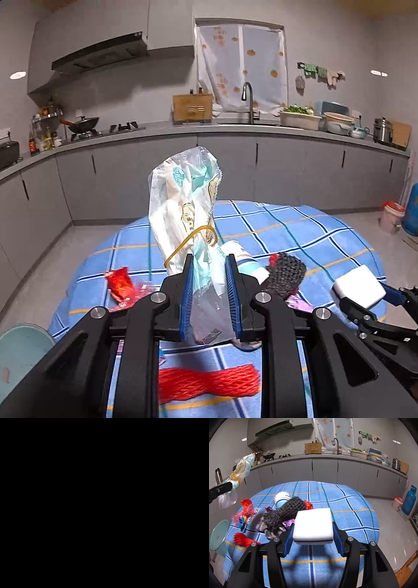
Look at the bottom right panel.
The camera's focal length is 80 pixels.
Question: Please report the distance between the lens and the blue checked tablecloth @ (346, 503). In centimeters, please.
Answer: I'd estimate 29.6 centimeters.

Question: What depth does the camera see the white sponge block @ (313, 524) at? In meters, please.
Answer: Close to 0.109 meters.

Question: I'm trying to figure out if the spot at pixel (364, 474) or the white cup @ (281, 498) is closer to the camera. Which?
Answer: The white cup @ (281, 498) is nearer.

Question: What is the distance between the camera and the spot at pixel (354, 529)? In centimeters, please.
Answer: About 19.4 centimeters from the camera.

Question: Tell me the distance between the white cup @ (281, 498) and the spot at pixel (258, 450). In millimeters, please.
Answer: About 2341 millimeters.

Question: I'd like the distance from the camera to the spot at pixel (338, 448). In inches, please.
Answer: Roughly 53.2 inches.

